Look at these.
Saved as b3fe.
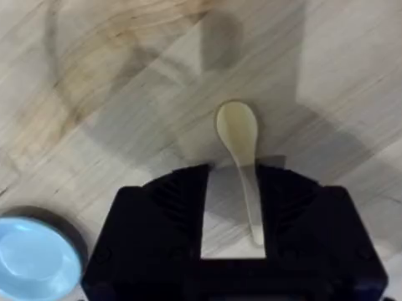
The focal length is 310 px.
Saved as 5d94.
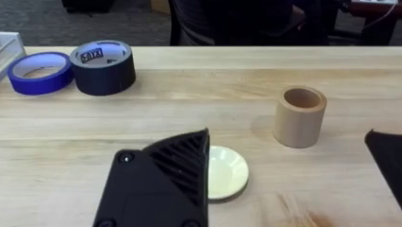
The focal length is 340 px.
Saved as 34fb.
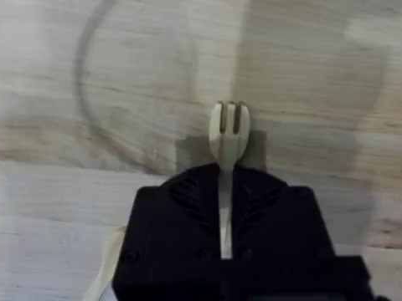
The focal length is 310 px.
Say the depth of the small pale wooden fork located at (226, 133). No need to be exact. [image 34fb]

20 cm

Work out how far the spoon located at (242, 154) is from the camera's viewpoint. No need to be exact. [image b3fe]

20 cm

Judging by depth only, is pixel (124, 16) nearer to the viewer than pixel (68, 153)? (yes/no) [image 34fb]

Yes

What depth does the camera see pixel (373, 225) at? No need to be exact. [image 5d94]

34 cm

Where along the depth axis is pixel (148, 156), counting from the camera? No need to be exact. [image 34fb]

21 cm

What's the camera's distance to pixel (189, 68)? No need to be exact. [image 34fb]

18 cm

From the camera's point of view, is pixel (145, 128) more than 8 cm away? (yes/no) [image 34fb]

Yes

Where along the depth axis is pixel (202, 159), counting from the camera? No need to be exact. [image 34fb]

21 cm

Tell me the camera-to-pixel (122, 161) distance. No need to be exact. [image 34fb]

21 cm

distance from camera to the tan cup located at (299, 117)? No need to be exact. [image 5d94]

40 cm

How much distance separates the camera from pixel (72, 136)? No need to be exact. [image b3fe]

20 cm

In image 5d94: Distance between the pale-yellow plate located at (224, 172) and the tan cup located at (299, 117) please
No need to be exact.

11 cm

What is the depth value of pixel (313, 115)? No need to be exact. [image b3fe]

19 cm

